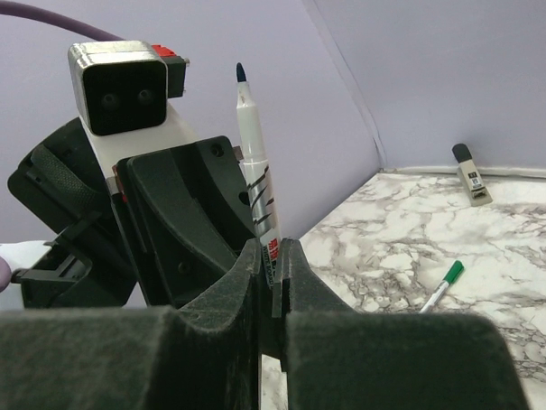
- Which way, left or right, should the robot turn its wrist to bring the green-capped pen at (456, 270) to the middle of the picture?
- Right.
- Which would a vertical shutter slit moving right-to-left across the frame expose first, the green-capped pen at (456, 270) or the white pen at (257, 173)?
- The green-capped pen.
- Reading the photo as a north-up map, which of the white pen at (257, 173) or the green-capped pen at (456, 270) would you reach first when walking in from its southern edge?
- The green-capped pen.
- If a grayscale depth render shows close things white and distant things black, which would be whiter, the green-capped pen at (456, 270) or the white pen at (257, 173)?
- The white pen.
